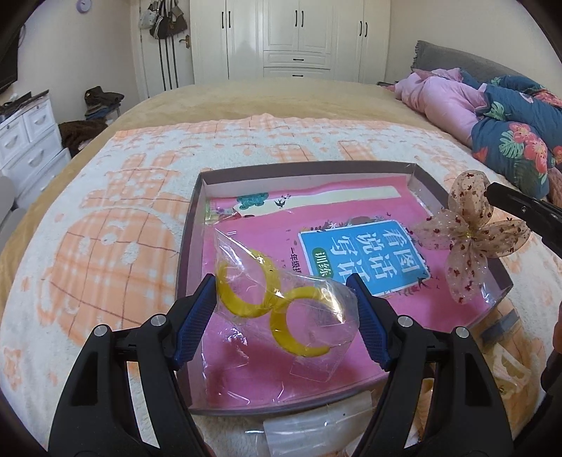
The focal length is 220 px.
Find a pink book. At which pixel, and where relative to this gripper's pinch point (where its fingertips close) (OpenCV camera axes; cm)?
(362,253), offset (7.7, -0.7, 6.2)

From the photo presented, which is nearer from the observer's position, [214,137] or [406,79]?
[214,137]

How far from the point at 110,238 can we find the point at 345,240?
261mm

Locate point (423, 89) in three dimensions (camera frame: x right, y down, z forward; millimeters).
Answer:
(609, -575, 638)

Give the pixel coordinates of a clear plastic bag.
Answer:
[309, 316]

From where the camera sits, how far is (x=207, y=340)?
0.441 ft

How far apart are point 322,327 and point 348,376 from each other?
66 millimetres

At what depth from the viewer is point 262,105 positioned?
23.25 inches

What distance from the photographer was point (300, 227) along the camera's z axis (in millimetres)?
219

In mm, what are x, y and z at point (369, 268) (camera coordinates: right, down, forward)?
(80, 40, 180)

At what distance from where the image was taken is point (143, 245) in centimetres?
19.2

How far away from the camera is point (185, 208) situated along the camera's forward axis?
0.780 feet

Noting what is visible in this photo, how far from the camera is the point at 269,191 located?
25.7cm

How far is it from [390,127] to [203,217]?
54.0cm

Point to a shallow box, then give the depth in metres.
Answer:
(190, 253), 0.162 metres

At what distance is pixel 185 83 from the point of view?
2241mm

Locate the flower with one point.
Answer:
(471,239)

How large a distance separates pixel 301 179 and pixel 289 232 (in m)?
0.078

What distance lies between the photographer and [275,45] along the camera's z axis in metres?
1.776

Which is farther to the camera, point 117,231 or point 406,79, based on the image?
point 406,79

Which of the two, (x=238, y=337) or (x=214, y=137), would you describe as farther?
(x=214, y=137)
